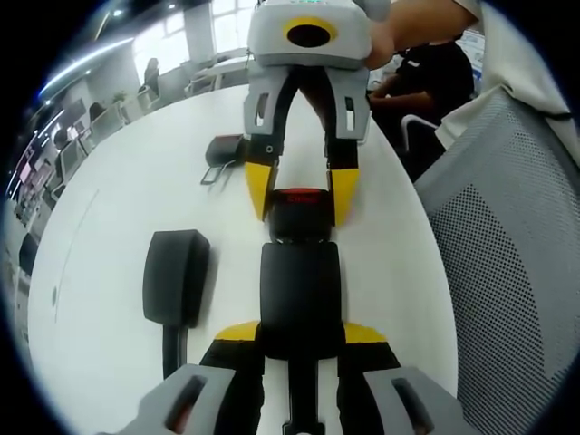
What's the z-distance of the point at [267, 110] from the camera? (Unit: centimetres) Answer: 12.4 centimetres
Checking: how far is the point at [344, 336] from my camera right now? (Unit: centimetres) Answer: 8.7 centimetres
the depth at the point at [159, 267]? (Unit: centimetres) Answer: 11.2 centimetres
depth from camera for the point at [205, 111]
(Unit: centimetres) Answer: 34.3 centimetres
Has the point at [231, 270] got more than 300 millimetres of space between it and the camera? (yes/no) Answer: no
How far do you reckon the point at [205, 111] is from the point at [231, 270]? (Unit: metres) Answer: 0.401 metres
